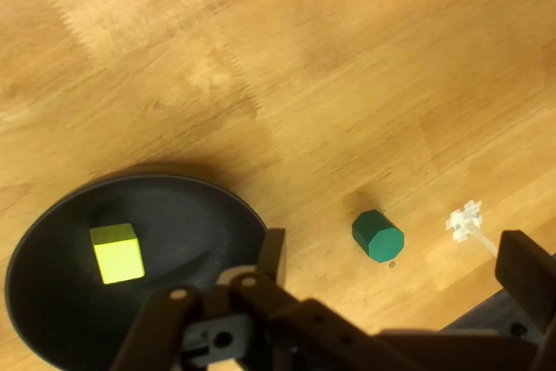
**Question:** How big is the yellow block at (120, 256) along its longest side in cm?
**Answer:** 4.3 cm

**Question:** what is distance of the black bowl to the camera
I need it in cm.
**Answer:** 32.4 cm

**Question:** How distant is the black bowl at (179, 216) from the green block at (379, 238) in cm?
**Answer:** 17.7 cm

